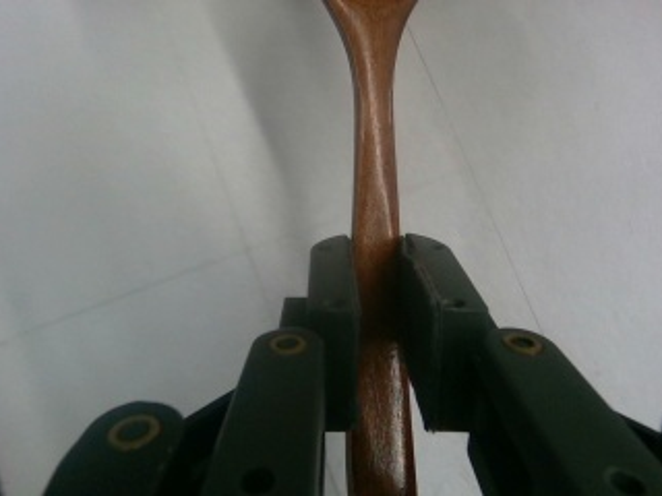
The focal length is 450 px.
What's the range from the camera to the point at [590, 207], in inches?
7.0 in
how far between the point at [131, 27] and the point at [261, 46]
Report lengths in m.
0.052 m
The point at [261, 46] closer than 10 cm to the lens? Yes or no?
No
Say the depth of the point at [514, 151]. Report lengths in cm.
17.9 cm
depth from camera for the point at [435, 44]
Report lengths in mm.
183 mm
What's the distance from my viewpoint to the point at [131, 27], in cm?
17.8 cm
